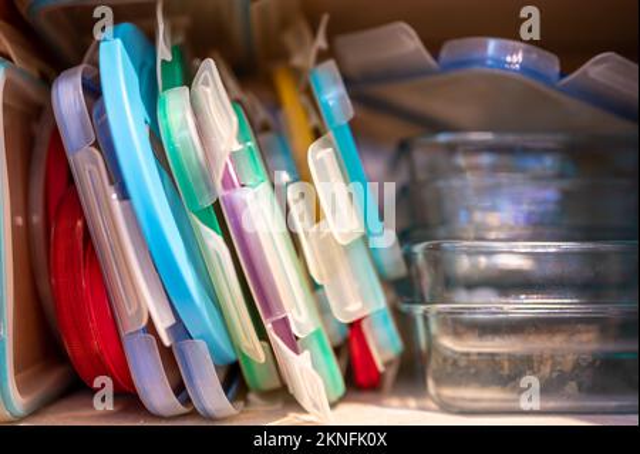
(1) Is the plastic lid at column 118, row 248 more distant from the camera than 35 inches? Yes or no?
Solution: no
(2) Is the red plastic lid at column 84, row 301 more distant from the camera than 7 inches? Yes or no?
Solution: yes
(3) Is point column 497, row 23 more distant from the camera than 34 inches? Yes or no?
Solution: no
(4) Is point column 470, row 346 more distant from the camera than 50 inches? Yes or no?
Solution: no
